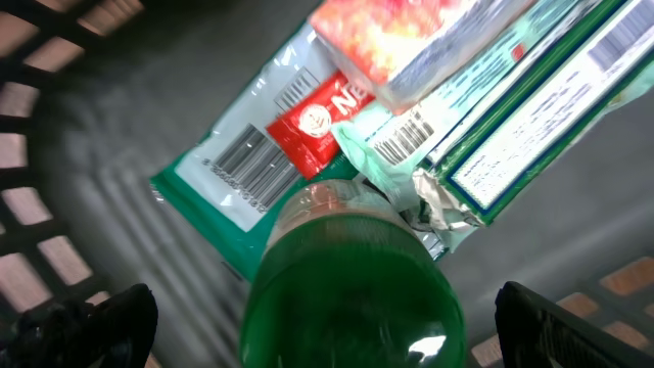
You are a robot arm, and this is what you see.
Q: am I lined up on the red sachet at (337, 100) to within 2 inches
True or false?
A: True.
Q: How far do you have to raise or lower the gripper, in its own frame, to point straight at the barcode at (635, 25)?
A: Up 2.8 inches.
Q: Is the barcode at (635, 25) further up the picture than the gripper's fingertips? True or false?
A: True.
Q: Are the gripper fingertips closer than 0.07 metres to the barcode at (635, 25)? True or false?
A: False.
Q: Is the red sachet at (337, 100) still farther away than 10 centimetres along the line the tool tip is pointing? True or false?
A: False.
